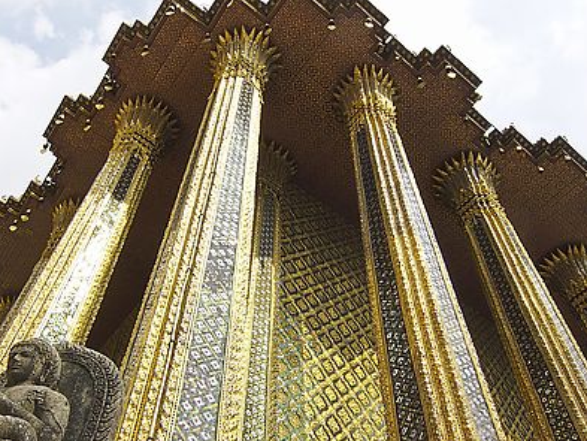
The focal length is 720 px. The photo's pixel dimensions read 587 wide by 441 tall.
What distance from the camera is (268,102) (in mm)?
7520

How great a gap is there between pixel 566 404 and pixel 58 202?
5.84 meters

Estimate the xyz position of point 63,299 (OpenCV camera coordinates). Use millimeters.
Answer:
(-1463, 512, 4617)

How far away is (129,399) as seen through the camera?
314 centimetres

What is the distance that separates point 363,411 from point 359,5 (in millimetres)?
3780

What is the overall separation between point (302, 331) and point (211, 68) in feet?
8.46

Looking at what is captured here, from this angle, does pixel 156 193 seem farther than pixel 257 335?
Yes

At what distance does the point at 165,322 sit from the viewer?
3632 mm

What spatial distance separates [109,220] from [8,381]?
340cm

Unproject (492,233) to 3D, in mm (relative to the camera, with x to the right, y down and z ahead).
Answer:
(2003, 140, 7166)

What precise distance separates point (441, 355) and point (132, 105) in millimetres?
4357

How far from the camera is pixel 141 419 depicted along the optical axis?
305 cm

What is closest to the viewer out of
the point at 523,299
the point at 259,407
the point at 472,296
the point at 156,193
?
the point at 259,407

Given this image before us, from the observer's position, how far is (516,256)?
22.4 feet

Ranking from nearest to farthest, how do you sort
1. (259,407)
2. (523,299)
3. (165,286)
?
(165,286), (259,407), (523,299)

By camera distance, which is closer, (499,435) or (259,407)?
(499,435)

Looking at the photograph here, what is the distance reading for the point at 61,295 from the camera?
4640 mm

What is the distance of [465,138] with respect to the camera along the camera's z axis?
7.74 m

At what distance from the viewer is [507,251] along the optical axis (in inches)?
270

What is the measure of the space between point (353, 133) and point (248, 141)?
151 centimetres

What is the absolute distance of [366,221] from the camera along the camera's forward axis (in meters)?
5.67

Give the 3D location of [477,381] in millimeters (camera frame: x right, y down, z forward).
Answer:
(1112, 974, 4214)
